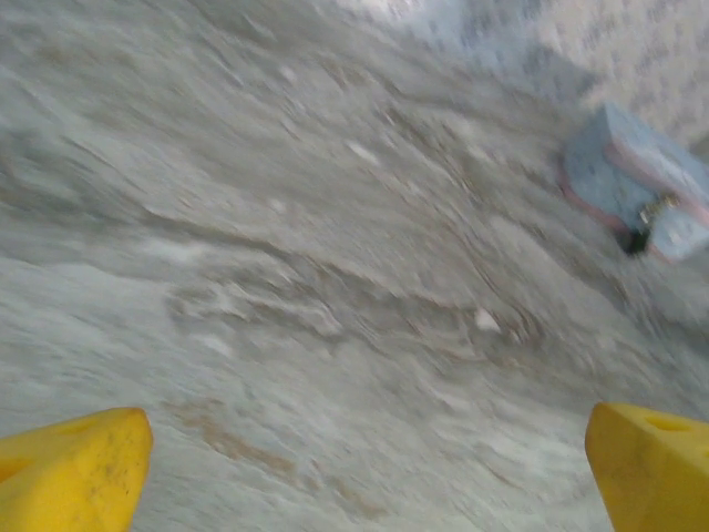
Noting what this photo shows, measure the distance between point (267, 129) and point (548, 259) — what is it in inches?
11.25

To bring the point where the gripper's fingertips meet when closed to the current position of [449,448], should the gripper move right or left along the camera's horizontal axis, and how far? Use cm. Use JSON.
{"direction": "right", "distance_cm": 5.2}

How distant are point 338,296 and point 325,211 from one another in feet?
0.243

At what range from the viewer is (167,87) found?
33.3 centimetres

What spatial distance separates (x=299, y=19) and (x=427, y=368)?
40.8 centimetres

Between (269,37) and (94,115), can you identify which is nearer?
(94,115)

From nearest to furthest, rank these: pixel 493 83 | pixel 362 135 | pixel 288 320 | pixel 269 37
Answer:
pixel 288 320, pixel 362 135, pixel 269 37, pixel 493 83

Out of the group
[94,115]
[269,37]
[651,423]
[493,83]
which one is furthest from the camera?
[493,83]

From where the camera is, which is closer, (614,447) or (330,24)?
(614,447)

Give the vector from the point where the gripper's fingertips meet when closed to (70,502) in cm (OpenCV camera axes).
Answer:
(-4.9, 0.4, -2.2)

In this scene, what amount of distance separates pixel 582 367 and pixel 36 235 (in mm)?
386

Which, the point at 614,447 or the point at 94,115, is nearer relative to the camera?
the point at 614,447

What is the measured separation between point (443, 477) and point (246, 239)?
18.8 centimetres

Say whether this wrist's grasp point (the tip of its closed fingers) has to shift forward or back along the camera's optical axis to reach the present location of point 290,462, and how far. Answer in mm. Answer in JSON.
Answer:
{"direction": "forward", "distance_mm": 126}

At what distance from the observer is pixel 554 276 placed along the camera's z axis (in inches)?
15.97

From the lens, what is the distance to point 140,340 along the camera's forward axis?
0.222 meters

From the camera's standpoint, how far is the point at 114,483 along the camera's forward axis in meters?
0.082

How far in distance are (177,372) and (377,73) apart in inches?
15.47

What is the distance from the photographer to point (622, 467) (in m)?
0.082

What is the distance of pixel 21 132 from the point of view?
0.259 metres

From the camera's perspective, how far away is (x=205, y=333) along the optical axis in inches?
9.37

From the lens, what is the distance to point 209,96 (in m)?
0.347

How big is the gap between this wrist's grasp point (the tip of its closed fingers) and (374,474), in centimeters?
16.0

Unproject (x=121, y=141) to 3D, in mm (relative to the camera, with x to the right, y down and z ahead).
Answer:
(-159, -83, 286)

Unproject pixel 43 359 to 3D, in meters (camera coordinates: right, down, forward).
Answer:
(-0.147, 0.043, 0.199)

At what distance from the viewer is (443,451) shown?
25.8 cm

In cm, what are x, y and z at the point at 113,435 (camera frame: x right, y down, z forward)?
(-4.7, 3.2, 8.2)
